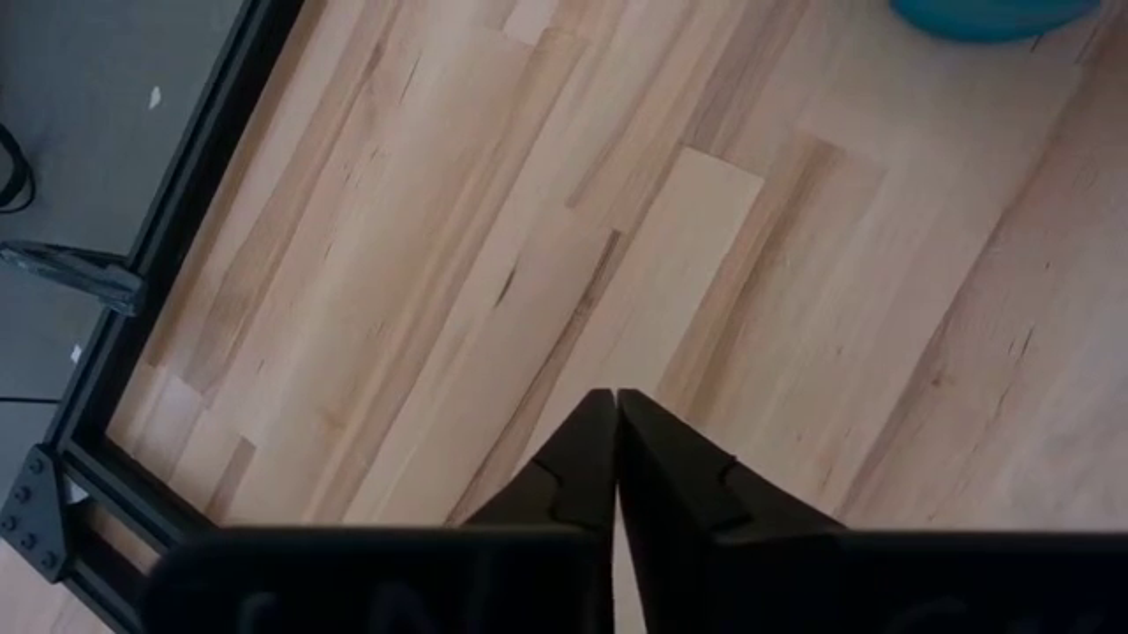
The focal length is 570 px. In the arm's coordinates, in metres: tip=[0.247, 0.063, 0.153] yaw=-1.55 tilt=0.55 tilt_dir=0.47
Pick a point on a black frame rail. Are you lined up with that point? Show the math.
Black frame rail: at (48, 534)
Where the gripper would land: (683, 412)
Error right in the image ≈ -0.379 m
Error up in the image ≈ -0.074 m
Image right, in the arm's axes = (cos(yaw), sin(yaw)) = (cos(-1.55), sin(-1.55)) = (0.021, -1.000)
Image up, in the arm's axes = (-sin(yaw), cos(yaw)) = (1.000, 0.021)
Move = error right · image right + error up · image up = -0.379 · (0.021, -1.000) + (-0.074) · (1.000, 0.021) = (-0.082, 0.377) m
Goal = tip + move = (0.247, 0.063) + (-0.082, 0.377) = (0.165, 0.440) m
Length of the move = √((-0.082)² + 0.377²) = 0.386 m
Lined up (within 0.02 m)? 0.386 ≥ 0.02, so no
